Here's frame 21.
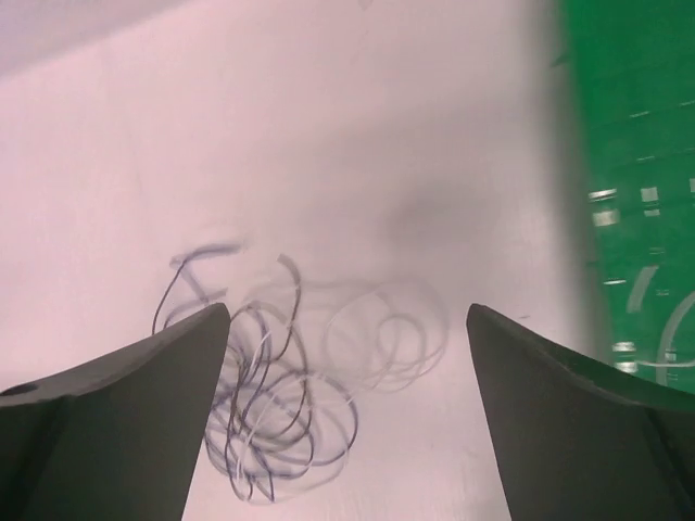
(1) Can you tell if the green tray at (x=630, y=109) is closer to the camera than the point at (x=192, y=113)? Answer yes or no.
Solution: Yes.
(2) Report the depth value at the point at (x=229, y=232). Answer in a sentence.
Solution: The distance from the camera to the point at (x=229, y=232) comes out to 340 mm.
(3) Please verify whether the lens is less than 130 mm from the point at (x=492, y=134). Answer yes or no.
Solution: No.
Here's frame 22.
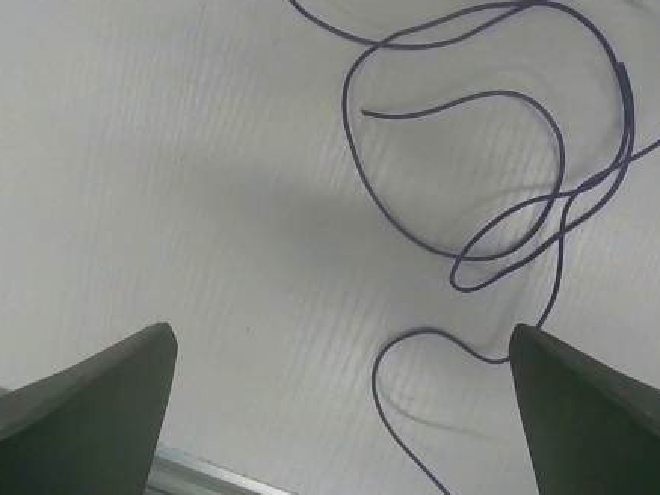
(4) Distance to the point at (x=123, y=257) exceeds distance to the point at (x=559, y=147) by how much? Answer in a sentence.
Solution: Relative to the camera, the point at (x=123, y=257) is deeper than the point at (x=559, y=147) by 37 mm.
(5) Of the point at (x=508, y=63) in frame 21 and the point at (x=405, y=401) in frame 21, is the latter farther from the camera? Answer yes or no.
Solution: Yes.
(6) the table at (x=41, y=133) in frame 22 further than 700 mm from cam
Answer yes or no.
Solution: No.
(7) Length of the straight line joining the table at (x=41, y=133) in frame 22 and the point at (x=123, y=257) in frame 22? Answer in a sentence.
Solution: The estimated distance from the point at (x=123, y=257) in frame 22 to the table at (x=41, y=133) in frame 22 is 66 mm.
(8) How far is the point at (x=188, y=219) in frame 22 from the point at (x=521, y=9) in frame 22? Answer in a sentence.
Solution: Going straight from the point at (x=188, y=219) in frame 22 to the point at (x=521, y=9) in frame 22 covers 166 mm.
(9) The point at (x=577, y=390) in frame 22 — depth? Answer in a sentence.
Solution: The distance between the lens and the point at (x=577, y=390) in frame 22 is 105 mm.
